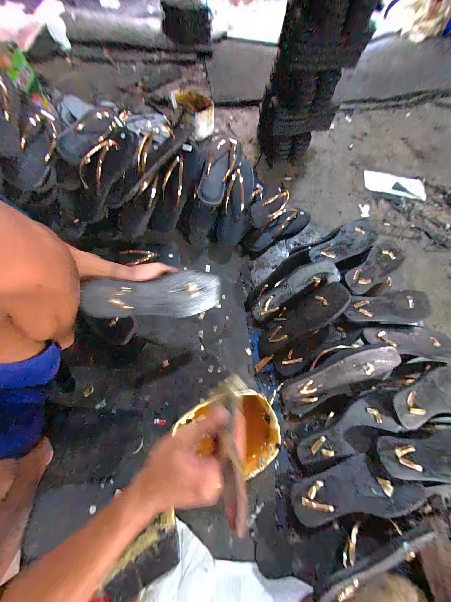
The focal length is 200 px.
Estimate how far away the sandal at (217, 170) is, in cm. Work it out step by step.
Edges: (232, 137), (201, 202)
Physical span ~ 20.2 cm
Span in pixels = sqrt((232 - 201)**2 + (202 - 137)**2) = 72 px
Distance from the camera = focal length * physical span / span in pixels = 200 * 20.2 / 72 = 56.1 cm
